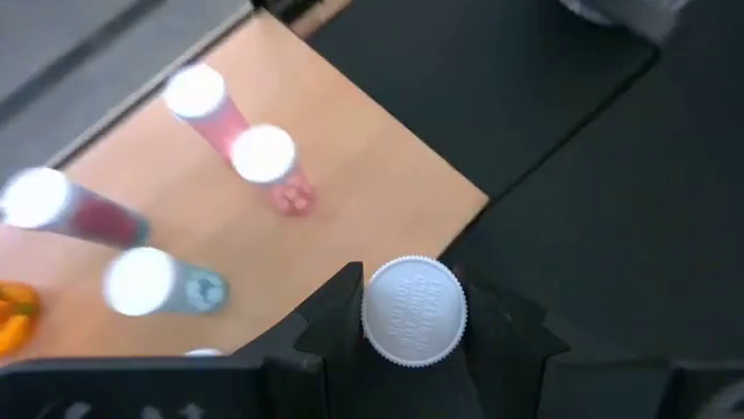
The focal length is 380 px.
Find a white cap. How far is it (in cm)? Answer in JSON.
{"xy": [415, 311], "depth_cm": 9.1}
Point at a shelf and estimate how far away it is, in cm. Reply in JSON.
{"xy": [372, 175], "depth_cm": 22.0}
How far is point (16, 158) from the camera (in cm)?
117.1
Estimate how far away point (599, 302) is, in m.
0.242
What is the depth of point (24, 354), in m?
0.193
